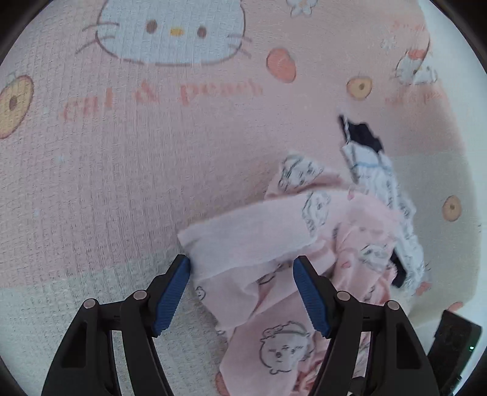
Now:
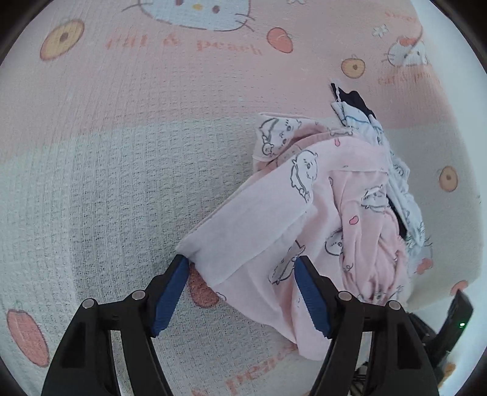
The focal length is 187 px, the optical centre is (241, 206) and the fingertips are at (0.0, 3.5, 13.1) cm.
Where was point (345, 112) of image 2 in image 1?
[355, 157]
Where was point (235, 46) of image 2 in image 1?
[230, 86]
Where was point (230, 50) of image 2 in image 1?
[224, 94]
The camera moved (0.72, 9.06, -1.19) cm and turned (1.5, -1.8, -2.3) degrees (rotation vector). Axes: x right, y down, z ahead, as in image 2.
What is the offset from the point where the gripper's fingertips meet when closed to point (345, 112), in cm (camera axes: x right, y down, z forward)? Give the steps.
Same point in image 1: (355, 157)
Lens distortion: too large to triangulate
Depth ≈ 22.1 cm
Right of the camera ≈ 15.3 cm
Down from the camera ≈ -13.8 cm
From the fingertips = (right, down, depth) - fingertips = (15.3, -13.8, 22.1) - (0.0, 3.5, 13.1) = (15.3, -17.3, 9.0) cm
Would the fingertips close on that exact spot? no
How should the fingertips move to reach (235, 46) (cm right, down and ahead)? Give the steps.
Same point in image 1: (230, 86)
Lens distortion: too large to triangulate
Depth ≈ 17.9 cm
Right of the camera ≈ -0.8 cm
Down from the camera ≈ -21.0 cm
From the fingertips = (right, down, depth) - fingertips = (-0.8, -21.0, 17.9) - (0.0, 3.5, 13.1) = (-0.8, -24.5, 4.8) cm
Would the fingertips close on that exact spot? no
